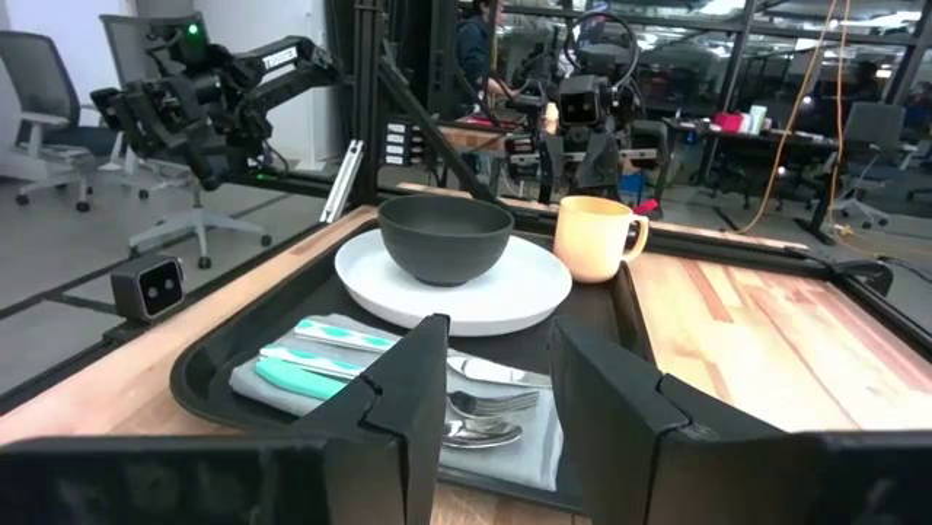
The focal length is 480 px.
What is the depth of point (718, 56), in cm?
382.1
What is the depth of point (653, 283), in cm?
61.5
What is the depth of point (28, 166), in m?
2.861
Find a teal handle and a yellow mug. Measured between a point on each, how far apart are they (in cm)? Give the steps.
Teal handle: at (280, 372), depth ≈ 33.7 cm
Yellow mug: at (593, 219), depth ≈ 54.8 cm
Gap in the image plane ≈ 30.9 cm
Depth gap = 54.8 - 33.7 = 21.1 cm
Distance = sqrt(gap in the image plane^2 + depth gap^2) = sqrt(30.9^2 + 21.1^2) = 37.4 cm
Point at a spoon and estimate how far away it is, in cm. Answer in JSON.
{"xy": [471, 435], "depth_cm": 31.3}
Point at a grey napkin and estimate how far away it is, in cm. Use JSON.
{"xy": [522, 461], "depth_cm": 29.9}
